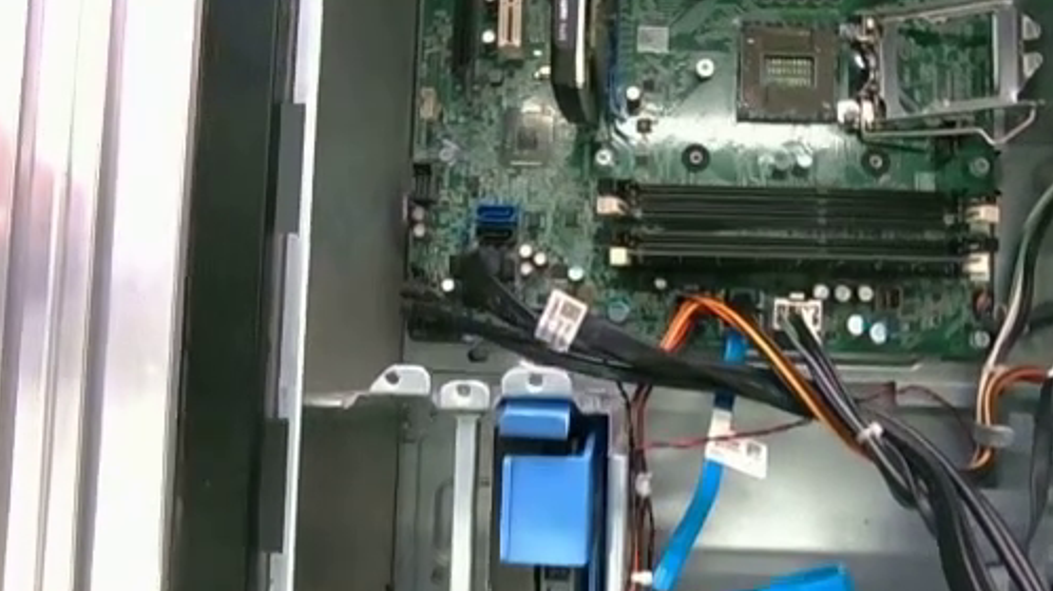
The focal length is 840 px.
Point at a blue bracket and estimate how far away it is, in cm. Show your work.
Location: (547, 484)
Edge pixels: (548, 399), (548, 564)
Span in the image = 564 - 399 = 165 px
Actual span ≈ 4.0 cm
Depth = focal length · actual span / span in the image = 840 · 4.0 / 165 = 20.4 cm
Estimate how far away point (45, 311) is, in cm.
38.3
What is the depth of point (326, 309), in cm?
23.2
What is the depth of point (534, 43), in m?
0.359
